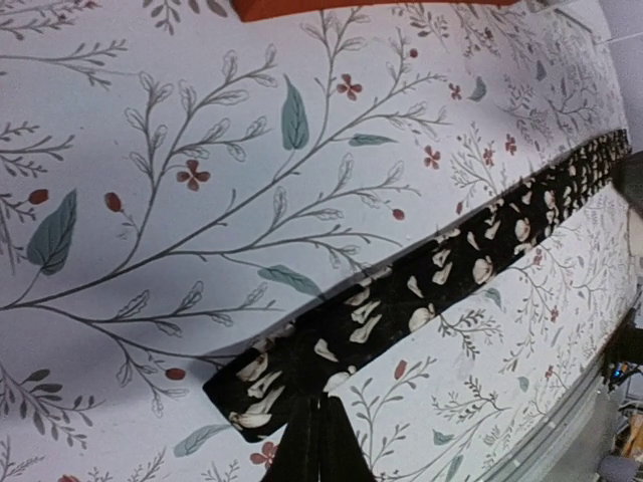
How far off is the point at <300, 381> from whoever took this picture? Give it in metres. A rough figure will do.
0.14 m
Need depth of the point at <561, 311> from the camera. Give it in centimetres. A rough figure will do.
27 cm
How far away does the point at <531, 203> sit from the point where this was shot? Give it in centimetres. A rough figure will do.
22 cm
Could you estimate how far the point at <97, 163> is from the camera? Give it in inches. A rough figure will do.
4 in
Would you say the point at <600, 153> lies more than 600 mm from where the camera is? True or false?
false
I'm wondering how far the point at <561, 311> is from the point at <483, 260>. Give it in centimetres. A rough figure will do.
17 cm
